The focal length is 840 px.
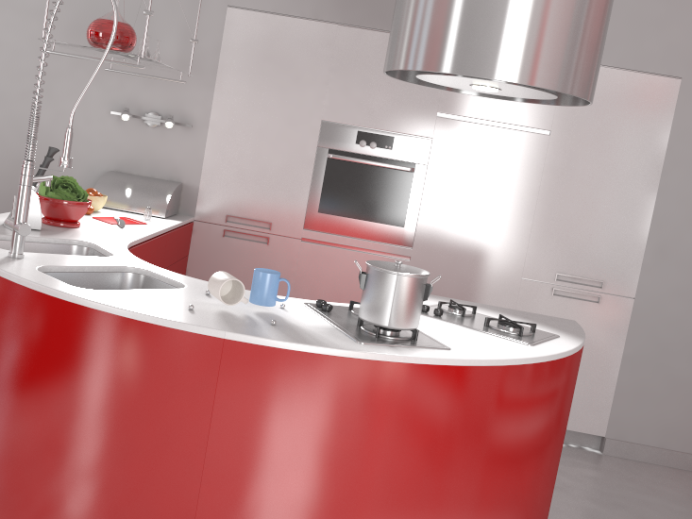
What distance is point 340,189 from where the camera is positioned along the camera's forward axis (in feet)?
14.8

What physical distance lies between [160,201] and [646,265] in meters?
2.57

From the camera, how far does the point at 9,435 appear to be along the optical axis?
239 centimetres

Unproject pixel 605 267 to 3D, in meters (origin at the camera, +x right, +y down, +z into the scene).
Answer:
(1.37, 0.04, 4.53)

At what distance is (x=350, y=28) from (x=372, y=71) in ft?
0.82

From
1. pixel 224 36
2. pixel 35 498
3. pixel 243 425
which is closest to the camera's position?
pixel 243 425

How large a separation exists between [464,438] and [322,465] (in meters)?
0.43

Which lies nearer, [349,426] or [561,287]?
[349,426]

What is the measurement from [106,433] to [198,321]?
1.31ft

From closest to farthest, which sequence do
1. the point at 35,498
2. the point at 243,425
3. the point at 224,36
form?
the point at 243,425, the point at 35,498, the point at 224,36

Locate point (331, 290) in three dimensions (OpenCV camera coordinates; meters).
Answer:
(-0.08, 0.17, 4.59)

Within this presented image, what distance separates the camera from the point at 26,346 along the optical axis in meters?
2.34

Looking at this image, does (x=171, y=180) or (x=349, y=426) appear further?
(x=171, y=180)

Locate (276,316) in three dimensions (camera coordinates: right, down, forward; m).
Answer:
(-0.21, 0.17, 2.45)

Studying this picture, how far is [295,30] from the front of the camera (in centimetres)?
440

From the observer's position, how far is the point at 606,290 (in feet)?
14.9

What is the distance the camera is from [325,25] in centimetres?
440

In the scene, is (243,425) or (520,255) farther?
(520,255)

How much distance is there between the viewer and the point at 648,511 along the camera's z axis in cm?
394

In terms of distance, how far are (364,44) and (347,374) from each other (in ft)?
8.58

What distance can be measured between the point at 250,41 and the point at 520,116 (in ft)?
4.87

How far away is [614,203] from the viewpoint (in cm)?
448

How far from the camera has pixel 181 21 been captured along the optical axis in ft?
14.5
